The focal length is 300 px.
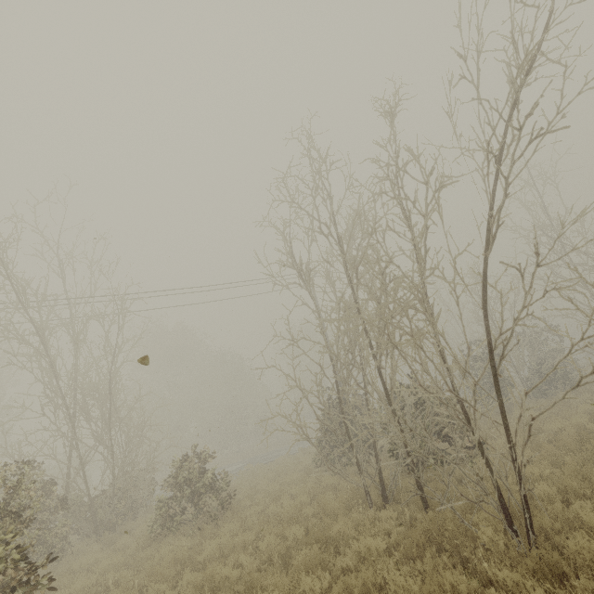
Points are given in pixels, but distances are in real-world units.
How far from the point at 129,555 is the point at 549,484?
12557mm

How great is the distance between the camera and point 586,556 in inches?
158

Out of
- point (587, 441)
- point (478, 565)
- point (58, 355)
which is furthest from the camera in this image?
point (58, 355)

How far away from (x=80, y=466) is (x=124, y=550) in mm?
5561

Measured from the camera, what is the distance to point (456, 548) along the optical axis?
5438mm

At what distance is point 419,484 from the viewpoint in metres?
6.79

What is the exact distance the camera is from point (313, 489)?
11.2 m

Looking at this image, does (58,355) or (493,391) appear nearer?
(58,355)

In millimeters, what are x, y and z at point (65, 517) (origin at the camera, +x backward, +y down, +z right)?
(-12312, 9138, -9600)

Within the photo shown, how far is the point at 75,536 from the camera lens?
47.0 feet

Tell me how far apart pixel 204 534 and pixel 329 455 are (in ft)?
21.1

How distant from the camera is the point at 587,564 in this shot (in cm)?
418

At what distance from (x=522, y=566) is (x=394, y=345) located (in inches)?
144

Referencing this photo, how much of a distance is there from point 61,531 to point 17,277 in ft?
32.5

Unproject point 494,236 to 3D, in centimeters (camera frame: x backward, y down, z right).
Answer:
(-496, -101, 329)

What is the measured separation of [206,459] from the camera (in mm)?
12250

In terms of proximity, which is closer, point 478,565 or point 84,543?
point 478,565

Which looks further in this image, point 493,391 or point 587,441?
point 493,391

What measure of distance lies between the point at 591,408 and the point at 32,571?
1734 cm

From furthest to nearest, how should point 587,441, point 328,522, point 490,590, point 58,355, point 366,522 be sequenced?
point 58,355, point 587,441, point 328,522, point 366,522, point 490,590

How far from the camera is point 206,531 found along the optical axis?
9.18 m
